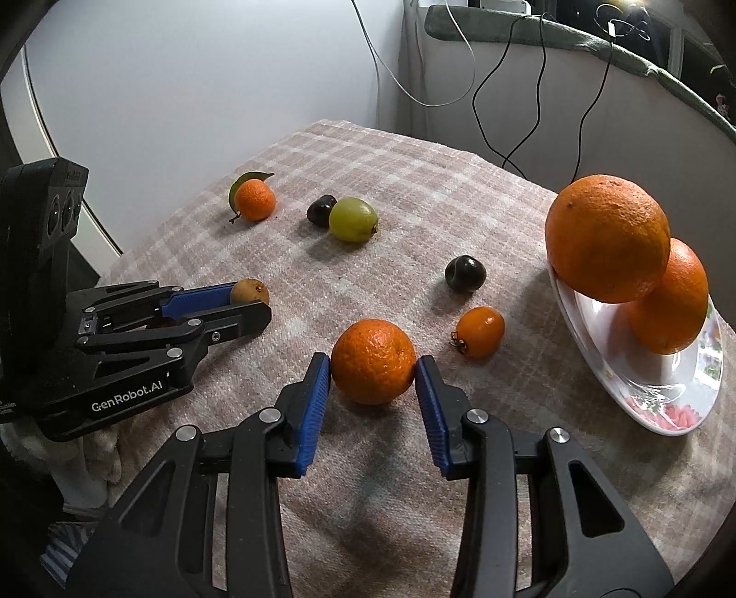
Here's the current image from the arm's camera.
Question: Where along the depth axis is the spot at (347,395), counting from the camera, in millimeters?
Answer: 117

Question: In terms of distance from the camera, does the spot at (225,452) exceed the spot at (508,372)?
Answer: No.

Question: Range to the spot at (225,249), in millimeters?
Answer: 210

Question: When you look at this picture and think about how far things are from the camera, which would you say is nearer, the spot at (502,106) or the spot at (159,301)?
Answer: spot at (159,301)

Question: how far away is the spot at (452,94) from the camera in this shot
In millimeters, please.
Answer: 449

